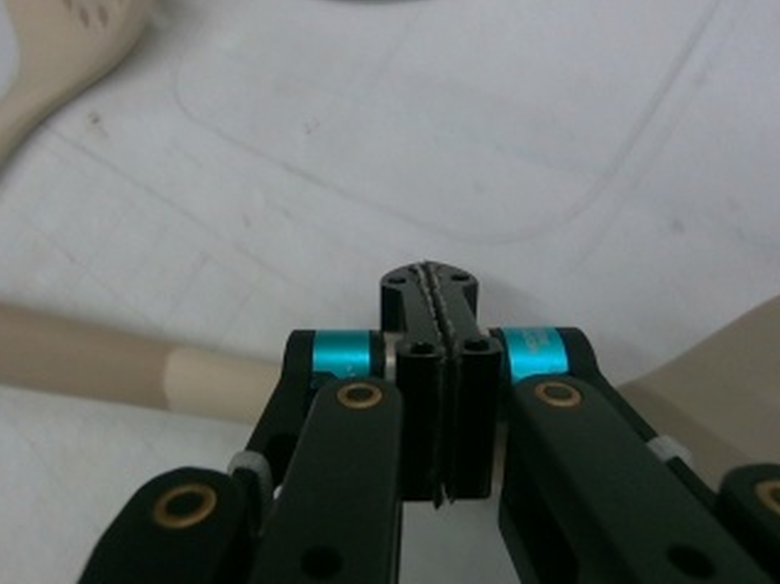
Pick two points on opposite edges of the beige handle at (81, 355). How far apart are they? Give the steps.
Real size ≈ 1.9 cm
Edges: (73, 394), (89, 323)
Apparent size = sqrt((89 - 73)^2 + (394 - 323)^2) = 73 px
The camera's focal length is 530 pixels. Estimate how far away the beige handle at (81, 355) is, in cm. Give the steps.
Depth = focal length * real size / apparent size = 530 * 1.9 / 73 = 13.8 cm
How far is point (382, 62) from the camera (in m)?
0.14
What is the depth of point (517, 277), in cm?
10.9
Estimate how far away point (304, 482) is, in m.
0.05
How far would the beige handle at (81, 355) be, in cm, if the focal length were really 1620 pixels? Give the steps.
Depth = focal length * real size / apparent size = 1620 * 1.9 / 73 = 42.2 cm
